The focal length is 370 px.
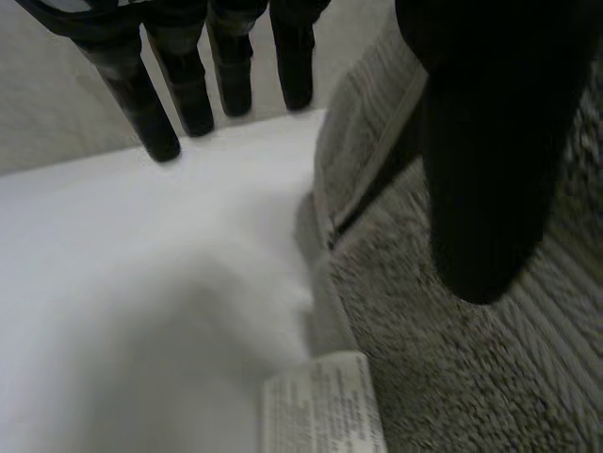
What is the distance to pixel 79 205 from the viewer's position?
387 millimetres

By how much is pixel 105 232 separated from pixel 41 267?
0.058m

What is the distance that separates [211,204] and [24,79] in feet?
1.256

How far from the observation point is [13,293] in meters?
0.251

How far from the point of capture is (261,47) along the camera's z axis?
72.8 centimetres

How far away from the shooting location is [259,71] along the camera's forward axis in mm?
740

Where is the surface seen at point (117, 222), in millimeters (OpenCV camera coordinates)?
(-171, -7, 340)

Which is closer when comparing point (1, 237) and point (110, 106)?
point (1, 237)

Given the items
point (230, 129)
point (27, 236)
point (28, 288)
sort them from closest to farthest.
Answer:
point (28, 288), point (27, 236), point (230, 129)

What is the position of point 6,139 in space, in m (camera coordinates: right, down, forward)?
(-0.417, -0.127, 0.516)

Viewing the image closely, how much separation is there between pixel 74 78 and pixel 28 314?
454 mm

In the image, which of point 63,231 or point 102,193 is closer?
point 63,231

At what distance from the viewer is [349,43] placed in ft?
2.866

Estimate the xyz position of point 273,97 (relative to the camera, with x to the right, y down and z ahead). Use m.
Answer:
(-0.061, -0.278, 0.779)

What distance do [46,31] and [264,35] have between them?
0.368 metres

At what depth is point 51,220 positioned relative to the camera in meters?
0.357

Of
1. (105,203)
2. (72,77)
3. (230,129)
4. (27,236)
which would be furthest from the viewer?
(230,129)

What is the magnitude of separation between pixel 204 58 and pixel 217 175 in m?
0.343

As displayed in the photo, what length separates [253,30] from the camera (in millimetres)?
706

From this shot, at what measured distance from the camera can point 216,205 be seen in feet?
1.158

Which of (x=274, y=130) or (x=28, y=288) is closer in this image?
(x=28, y=288)

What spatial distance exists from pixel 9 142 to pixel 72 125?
0.083m

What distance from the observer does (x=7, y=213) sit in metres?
0.382
